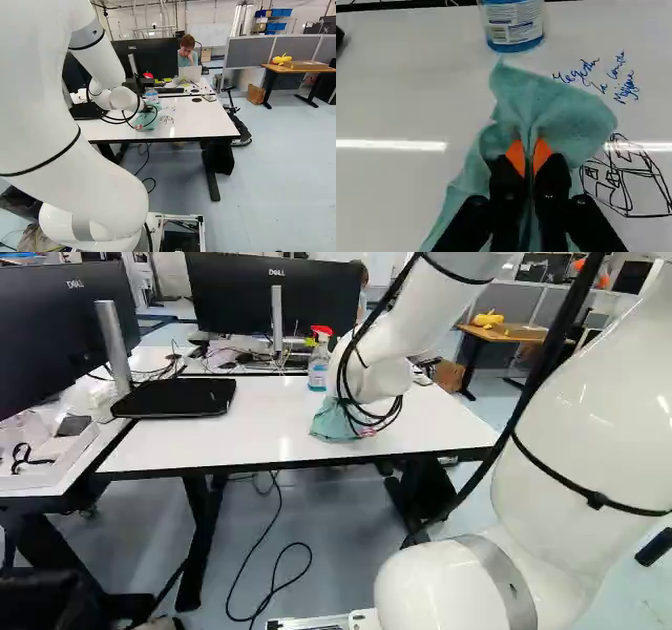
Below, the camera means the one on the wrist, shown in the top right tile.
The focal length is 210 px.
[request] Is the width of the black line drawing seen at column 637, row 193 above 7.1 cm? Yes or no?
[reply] yes
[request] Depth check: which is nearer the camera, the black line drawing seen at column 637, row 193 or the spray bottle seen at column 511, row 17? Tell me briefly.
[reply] The black line drawing is closest.
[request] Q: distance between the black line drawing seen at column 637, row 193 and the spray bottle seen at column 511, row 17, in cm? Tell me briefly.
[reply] ~30.8 cm
